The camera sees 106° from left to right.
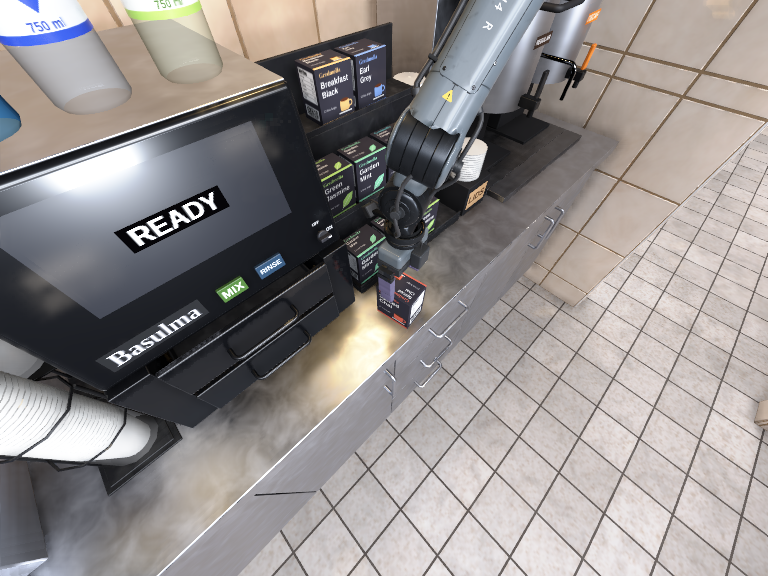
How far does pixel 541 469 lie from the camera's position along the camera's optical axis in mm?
1291

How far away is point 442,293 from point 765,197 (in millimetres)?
3473

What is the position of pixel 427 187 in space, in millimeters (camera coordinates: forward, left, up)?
(387, -58, 135)

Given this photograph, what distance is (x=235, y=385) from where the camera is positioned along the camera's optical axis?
541 millimetres

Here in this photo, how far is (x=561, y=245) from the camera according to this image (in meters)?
1.587

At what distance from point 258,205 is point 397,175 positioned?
20.1 cm

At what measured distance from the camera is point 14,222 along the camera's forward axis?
10.47 inches

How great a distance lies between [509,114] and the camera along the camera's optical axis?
1.127m

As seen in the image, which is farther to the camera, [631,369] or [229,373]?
[631,369]

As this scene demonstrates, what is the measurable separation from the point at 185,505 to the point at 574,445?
1540 mm

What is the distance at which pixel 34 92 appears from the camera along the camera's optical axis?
34.4 centimetres

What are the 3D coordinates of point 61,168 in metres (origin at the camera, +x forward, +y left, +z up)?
(0.272, 0.304, 0.113)

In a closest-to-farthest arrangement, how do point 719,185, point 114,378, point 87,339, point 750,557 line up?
point 87,339, point 114,378, point 750,557, point 719,185

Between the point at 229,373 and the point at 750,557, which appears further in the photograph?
the point at 750,557

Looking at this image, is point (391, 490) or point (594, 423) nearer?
point (391, 490)

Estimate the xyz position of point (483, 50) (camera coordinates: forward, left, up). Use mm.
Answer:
(290, -100, 239)

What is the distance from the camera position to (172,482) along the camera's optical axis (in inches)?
20.00

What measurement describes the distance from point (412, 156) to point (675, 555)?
1.814 meters

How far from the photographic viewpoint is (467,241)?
2.745ft

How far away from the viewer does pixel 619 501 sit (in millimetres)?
1225

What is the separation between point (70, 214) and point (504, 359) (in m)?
1.686

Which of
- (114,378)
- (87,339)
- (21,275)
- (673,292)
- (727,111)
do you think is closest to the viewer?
(21,275)

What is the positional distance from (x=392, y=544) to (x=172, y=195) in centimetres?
142.0
